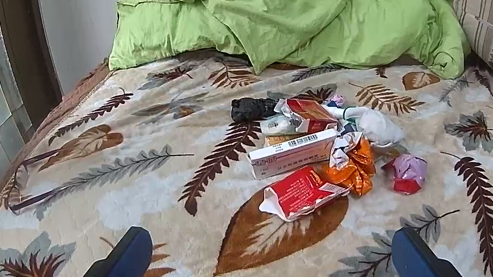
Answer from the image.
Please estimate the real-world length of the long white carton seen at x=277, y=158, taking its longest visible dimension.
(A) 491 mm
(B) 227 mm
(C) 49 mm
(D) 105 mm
D
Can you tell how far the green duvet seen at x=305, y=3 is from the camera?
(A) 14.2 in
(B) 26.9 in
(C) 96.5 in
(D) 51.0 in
B
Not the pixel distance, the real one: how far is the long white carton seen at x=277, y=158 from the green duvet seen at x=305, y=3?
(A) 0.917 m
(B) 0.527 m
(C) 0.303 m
B
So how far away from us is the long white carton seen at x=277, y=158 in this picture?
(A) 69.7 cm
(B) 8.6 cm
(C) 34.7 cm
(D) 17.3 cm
C
